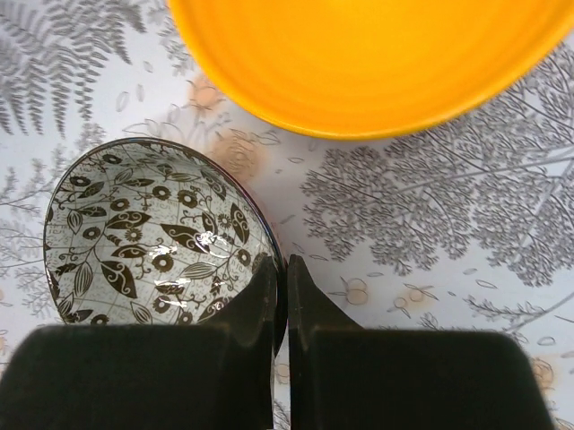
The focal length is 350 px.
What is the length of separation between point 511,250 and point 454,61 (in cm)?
9.9

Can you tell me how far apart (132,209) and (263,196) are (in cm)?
6.8

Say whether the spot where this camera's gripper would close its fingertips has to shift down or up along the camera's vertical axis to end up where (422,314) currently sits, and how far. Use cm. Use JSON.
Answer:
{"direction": "down", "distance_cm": 3.0}

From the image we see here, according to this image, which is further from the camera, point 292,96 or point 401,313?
point 401,313

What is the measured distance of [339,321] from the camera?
8.1cm

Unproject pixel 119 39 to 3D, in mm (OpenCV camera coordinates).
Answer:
(-95, -102, 198)

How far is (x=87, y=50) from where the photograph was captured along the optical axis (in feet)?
0.672

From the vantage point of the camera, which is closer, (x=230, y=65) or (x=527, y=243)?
(x=230, y=65)

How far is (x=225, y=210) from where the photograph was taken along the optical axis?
0.174 m

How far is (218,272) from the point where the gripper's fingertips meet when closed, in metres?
0.052

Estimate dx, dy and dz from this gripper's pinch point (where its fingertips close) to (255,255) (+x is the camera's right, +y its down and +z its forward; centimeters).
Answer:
(-1.4, -0.1, 2.3)

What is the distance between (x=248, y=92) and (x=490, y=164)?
11.7 centimetres

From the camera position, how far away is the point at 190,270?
18.9cm

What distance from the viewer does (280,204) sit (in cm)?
19.0

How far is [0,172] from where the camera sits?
9.44 inches

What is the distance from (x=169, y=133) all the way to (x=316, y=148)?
0.085 metres

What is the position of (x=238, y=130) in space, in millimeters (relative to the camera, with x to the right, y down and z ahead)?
(-26, -48, 189)

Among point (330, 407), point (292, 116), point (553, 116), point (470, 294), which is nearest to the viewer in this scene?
point (330, 407)

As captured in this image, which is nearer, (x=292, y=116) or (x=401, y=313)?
(x=292, y=116)

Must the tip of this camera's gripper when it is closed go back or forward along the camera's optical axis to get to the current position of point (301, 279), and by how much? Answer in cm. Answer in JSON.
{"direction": "back", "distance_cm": 3.6}

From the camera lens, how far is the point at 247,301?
0.094 m

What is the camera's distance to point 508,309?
169mm

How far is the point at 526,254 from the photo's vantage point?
0.163 metres

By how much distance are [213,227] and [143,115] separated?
82mm

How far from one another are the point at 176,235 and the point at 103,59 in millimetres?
114

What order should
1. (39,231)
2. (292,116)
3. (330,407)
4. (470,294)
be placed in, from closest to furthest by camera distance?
(330,407), (292,116), (470,294), (39,231)

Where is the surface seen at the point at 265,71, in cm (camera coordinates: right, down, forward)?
(-0.8, -5.1, 12.2)
